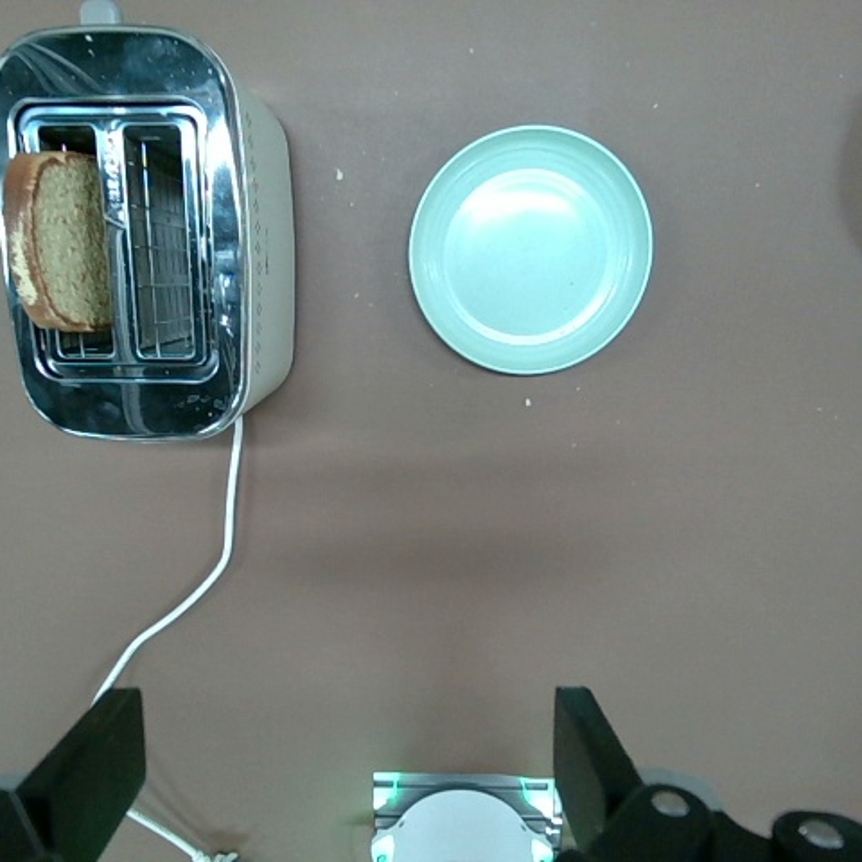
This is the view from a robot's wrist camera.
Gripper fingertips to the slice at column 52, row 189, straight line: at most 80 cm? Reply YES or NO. YES.
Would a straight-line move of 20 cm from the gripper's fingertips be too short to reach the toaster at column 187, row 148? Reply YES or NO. YES.
